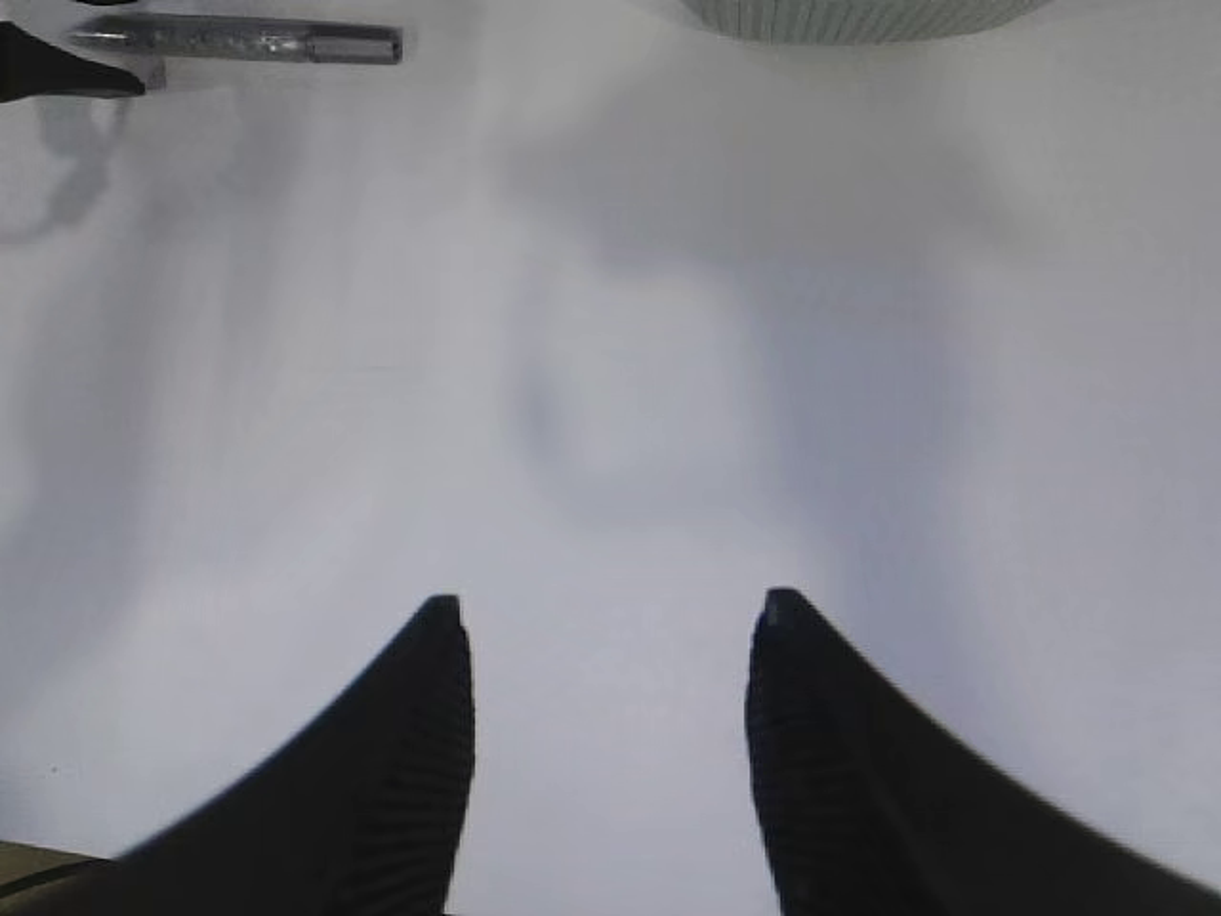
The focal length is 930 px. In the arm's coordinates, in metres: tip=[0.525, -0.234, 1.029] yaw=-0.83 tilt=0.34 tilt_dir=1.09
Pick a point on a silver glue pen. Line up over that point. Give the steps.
Silver glue pen: pixel (124, 33)
Spot straight below the gripper: (668, 419)
Error right in the picture: about -0.207 m
Error up in the picture: about 0.147 m
Picture right, in the arm's axes = (cos(yaw), sin(yaw)) = (cos(-0.83), sin(-0.83)) = (0.675, -0.738)
Picture up, in the arm's axes = (-sin(yaw), cos(yaw)) = (0.738, 0.675)
Move = error right * picture right + error up * picture up = -0.207 * (0.675, -0.738) + 0.147 * (0.738, 0.675) = (-0.031, 0.252) m
New position = tip + move = (0.525, -0.234) + (-0.031, 0.252) = (0.494, 0.018) m
Length of the move = sqrt((-0.031)^2 + 0.252^2) = 0.254 m
Lined up before the move (within 0.02 m)? 0.254 >= 0.02, so no
